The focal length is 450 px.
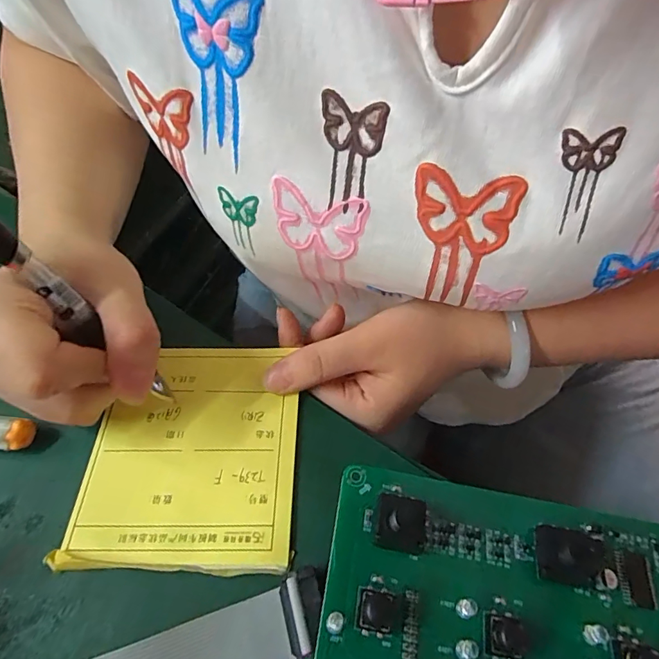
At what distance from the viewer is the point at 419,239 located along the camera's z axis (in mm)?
192

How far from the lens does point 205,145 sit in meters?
0.201

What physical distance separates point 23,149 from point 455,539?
0.322 m

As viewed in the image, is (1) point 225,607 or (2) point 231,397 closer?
(1) point 225,607

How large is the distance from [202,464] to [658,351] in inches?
9.53

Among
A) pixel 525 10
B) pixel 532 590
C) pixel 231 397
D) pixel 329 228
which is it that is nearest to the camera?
pixel 525 10

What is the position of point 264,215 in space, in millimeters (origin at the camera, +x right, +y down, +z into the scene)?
(-30, -53, 209)

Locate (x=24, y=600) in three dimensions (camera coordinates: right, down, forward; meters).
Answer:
(-0.123, 0.110, 0.183)

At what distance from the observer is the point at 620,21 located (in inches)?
5.30

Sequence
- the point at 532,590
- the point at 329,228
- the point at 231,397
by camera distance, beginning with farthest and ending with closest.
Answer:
the point at 231,397 → the point at 329,228 → the point at 532,590

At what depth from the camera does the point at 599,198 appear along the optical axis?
0.162 m

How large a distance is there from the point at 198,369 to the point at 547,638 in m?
0.188

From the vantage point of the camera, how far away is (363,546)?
0.552 feet

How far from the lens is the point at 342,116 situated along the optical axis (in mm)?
177

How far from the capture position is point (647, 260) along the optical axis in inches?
7.14

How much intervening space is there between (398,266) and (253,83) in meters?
0.096

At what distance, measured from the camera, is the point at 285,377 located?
227 millimetres

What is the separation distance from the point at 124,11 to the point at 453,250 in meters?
0.163

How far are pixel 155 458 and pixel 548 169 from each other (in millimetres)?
206

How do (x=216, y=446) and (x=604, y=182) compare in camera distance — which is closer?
(x=604, y=182)

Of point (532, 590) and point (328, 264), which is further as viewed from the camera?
point (328, 264)

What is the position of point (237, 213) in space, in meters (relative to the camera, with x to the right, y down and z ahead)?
(-0.043, -0.055, 0.213)

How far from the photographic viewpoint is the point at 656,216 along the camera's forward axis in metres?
0.164
